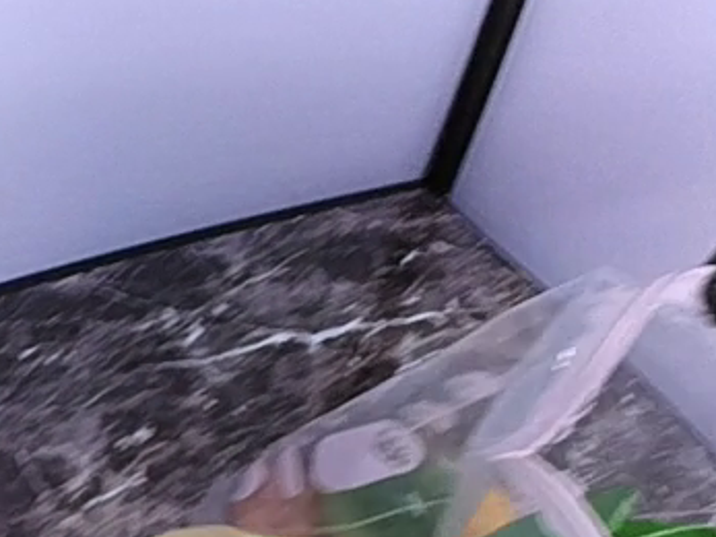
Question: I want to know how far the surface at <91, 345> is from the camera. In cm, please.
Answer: The camera is 49 centimetres from the surface at <91, 345>.

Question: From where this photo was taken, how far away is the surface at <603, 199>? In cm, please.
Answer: Its depth is about 74 centimetres.

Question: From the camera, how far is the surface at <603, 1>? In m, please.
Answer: Its depth is about 0.69 metres.

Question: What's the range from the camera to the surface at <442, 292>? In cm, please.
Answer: Estimated at 67 centimetres.

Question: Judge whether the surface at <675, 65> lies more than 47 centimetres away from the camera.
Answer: Yes

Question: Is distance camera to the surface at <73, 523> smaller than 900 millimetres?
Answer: Yes

